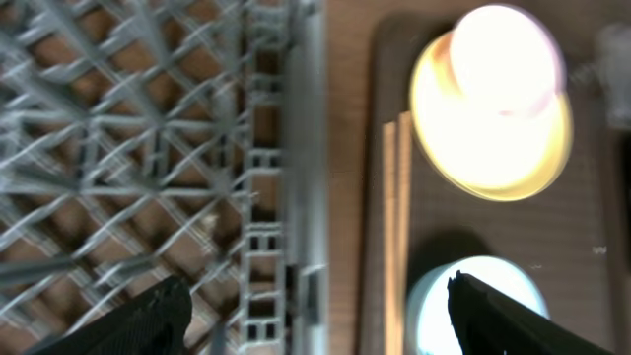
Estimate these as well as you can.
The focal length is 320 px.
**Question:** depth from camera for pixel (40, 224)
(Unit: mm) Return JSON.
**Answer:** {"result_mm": 229}

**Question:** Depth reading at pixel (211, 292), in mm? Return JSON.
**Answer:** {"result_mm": 252}

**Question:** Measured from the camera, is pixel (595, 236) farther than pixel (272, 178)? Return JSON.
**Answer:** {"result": true}

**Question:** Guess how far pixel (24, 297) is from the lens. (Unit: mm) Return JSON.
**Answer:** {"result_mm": 218}

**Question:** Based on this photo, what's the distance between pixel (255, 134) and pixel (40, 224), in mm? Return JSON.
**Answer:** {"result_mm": 170}

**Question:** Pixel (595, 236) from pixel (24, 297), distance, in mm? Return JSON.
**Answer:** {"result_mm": 530}

